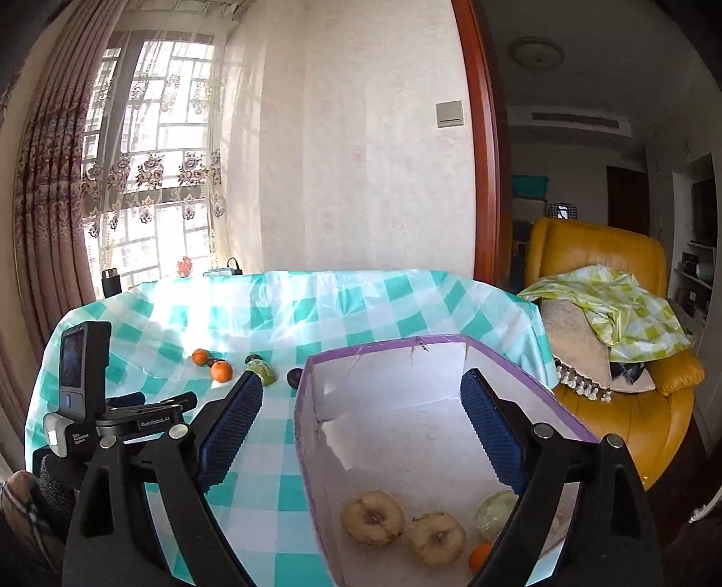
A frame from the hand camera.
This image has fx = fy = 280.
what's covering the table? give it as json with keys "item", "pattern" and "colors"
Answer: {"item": "tablecloth", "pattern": "checkered", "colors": ["teal", "white"]}
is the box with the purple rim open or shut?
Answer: it's open at the top, so you can see inside.
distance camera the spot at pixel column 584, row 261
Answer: ~96.6 centimetres.
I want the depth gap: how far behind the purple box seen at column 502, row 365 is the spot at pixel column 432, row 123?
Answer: ~41.4 centimetres.
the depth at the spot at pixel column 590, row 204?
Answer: ~290.1 centimetres.
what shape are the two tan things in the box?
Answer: round, with a dimple in the middle
